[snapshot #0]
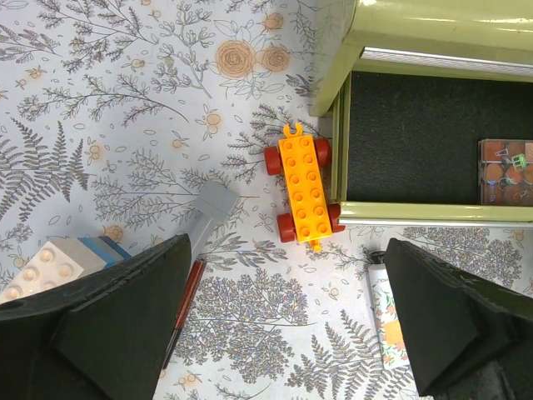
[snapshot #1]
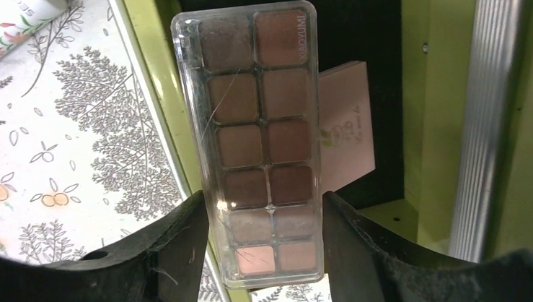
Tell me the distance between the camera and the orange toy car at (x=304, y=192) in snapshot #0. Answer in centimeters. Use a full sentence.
The distance from the camera to the orange toy car at (x=304, y=192) in snapshot #0 is 32 centimetres.
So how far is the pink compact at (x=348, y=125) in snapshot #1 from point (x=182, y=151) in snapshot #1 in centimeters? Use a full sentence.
Going straight from the pink compact at (x=348, y=125) in snapshot #1 to point (x=182, y=151) in snapshot #1 covers 10 centimetres.
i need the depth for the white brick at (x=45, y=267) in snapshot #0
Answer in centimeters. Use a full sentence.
Measured from the camera, the white brick at (x=45, y=267) in snapshot #0 is 25 centimetres away.
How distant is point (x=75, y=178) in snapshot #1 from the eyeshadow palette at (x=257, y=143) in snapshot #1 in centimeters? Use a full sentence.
The eyeshadow palette at (x=257, y=143) in snapshot #1 and point (x=75, y=178) in snapshot #1 sit about 15 centimetres from each other.
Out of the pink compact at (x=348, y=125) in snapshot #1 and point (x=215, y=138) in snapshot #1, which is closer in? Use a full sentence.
Measured from the camera, the closer of the pink compact at (x=348, y=125) in snapshot #1 and point (x=215, y=138) in snapshot #1 is point (x=215, y=138) in snapshot #1.
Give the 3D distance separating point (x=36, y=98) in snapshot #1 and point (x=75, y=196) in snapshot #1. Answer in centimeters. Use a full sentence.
The distance of point (x=36, y=98) in snapshot #1 from point (x=75, y=196) in snapshot #1 is about 7 centimetres.
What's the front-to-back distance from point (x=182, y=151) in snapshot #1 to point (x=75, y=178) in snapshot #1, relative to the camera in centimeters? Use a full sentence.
Point (x=75, y=178) in snapshot #1 is farther from the camera than point (x=182, y=151) in snapshot #1 by 7 centimetres.
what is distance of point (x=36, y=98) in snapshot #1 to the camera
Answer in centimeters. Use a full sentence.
The range from the camera to point (x=36, y=98) in snapshot #1 is 18 centimetres.
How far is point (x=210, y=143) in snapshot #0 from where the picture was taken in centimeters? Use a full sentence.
From where the picture was taken, point (x=210, y=143) in snapshot #0 is about 36 centimetres away.
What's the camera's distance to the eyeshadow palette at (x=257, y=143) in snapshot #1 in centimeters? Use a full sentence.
The z-distance from the camera to the eyeshadow palette at (x=257, y=143) in snapshot #1 is 13 centimetres.
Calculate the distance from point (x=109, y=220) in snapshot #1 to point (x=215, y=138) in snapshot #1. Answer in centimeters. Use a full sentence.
The segment joining point (x=109, y=220) in snapshot #1 and point (x=215, y=138) in snapshot #1 has a length of 14 centimetres.
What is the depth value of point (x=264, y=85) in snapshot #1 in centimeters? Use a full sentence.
The distance from the camera to point (x=264, y=85) in snapshot #1 is 12 centimetres.
